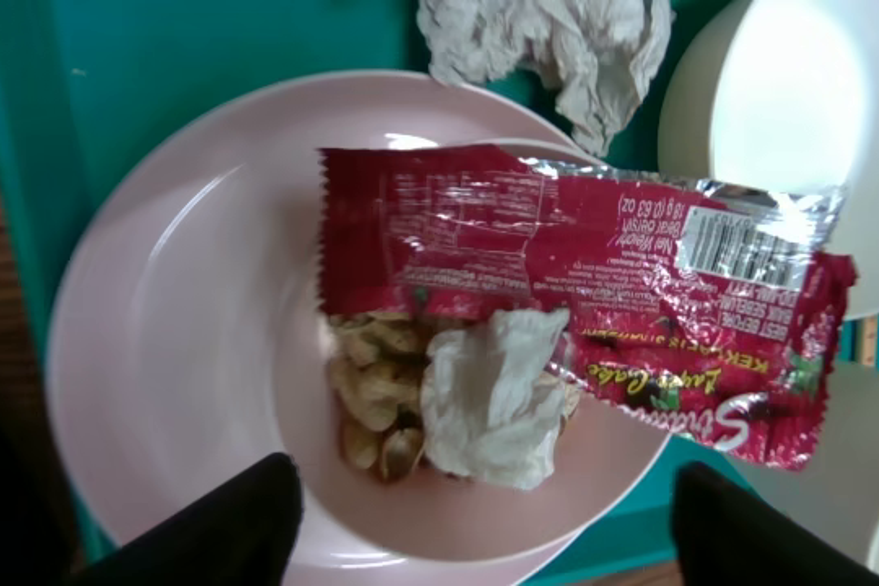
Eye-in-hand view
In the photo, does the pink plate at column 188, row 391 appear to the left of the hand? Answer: yes
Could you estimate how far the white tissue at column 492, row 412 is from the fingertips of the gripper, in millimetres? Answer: Roughly 30mm.
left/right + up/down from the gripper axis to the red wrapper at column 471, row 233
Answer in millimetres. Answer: Go 3mm left and 33mm up.
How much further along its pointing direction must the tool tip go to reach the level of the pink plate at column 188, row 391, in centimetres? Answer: 5.9cm from the fingertips.
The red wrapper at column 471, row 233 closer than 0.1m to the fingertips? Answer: yes
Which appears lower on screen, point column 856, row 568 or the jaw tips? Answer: In the 2D image, point column 856, row 568 appears lower than the jaw tips.
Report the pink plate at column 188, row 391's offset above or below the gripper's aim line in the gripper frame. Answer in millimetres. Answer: You'd move 24mm down.
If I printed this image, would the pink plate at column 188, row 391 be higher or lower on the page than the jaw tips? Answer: The pink plate at column 188, row 391 is higher in the image.
